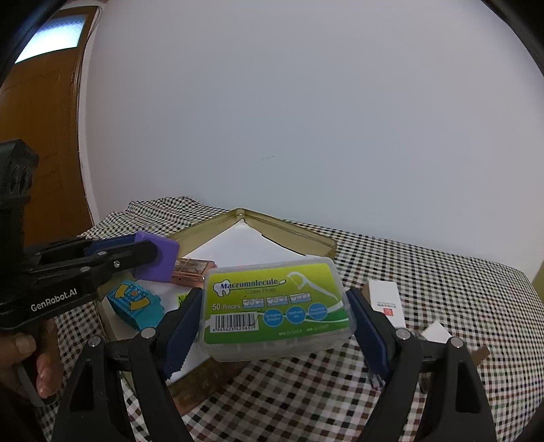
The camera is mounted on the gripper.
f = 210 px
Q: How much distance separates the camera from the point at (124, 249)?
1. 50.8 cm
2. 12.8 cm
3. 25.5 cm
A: 2
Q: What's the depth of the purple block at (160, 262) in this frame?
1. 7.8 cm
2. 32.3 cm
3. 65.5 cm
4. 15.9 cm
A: 4
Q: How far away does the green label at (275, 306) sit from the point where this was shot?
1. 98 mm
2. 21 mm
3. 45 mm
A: 1
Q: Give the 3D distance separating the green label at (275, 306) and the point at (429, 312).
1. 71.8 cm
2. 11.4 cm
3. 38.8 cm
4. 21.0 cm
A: 4
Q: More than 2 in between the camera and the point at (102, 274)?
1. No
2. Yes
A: 2
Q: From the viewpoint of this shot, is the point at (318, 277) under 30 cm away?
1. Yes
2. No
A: 1
